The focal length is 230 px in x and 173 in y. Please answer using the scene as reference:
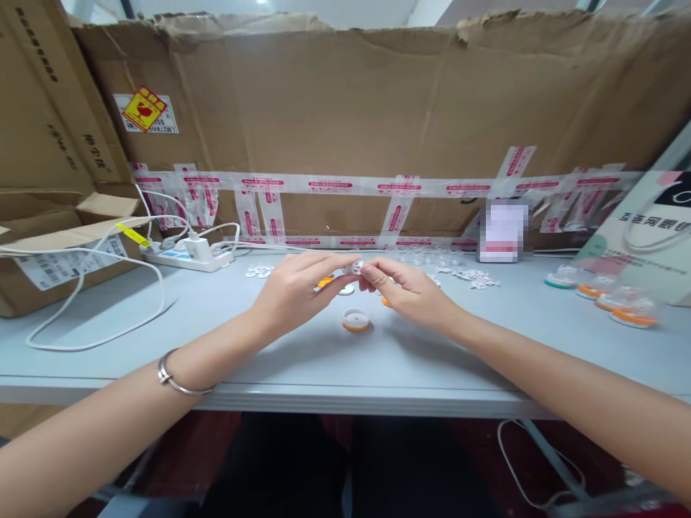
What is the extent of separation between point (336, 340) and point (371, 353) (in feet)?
0.137

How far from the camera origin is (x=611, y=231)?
1.571 feet

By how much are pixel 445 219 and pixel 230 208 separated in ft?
1.544

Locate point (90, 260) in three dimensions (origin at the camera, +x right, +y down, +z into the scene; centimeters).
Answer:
(-42.0, 0.4, 33.3)

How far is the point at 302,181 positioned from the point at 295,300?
349mm

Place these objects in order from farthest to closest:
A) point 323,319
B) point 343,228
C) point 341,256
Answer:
point 343,228 > point 323,319 > point 341,256

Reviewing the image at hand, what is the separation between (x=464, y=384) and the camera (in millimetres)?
227

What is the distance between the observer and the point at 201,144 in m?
0.383

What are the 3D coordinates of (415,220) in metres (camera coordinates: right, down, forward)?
(0.152, -0.113, 0.518)

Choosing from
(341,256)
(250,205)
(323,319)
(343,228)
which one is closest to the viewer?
(341,256)

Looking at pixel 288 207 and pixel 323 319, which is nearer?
pixel 323 319

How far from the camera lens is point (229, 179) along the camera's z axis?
0.428m

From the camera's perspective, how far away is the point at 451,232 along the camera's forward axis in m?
0.558

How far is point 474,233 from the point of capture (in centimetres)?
55.5

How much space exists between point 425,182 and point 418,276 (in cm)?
32.8

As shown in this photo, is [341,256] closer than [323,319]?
Yes

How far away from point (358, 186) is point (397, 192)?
3.08 inches

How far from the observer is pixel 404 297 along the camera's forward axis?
21.1 cm

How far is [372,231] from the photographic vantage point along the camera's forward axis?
536mm

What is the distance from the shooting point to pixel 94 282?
34.7 centimetres

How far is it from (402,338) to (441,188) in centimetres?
37.5

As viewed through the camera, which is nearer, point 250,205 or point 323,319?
point 323,319

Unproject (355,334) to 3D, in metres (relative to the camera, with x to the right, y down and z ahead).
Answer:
(0.011, 0.120, 0.276)
